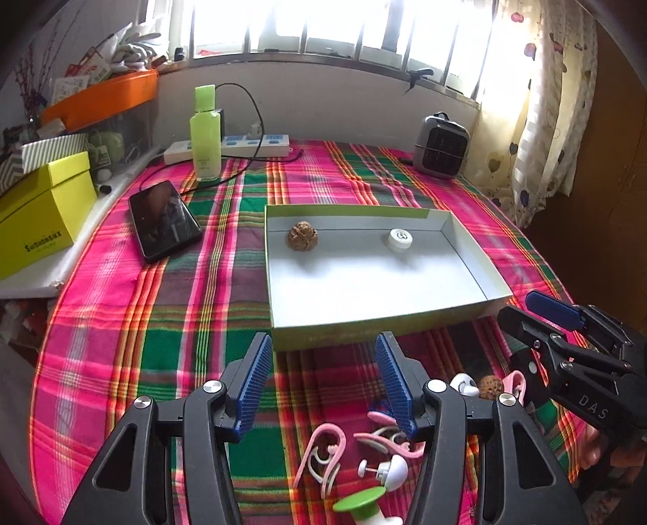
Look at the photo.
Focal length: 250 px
Tell me the distance between the small heater at (443, 148) and the white cap at (400, 239). A rough figure will do.
0.33 m
Tell me the distance between the power strip at (243, 145) and the green bottle at (206, 133). A rough figure will do.
0.12 m
Tell me the distance between the shallow green box at (465, 250) and the walnut at (302, 236). A rough figure will do.
0.20 m
Tell me the distance between the surface at (324, 330) and the black phone at (164, 220). A rough figure will do.
0.24 m
Tell me the distance between the surface at (133, 248) and the surface at (204, 327). A rough figure will do.
0.15 m
Tell me the distance between the surface at (130, 349) and the surface at (440, 162). A rough figure will do.
0.59 m
Camera-to-power strip at (243, 145) range? A rough figure will do.
0.40 m
Estimate the real-world distance between the surface at (380, 158) and the surface at (235, 384). A rough figure will do.
0.54 m
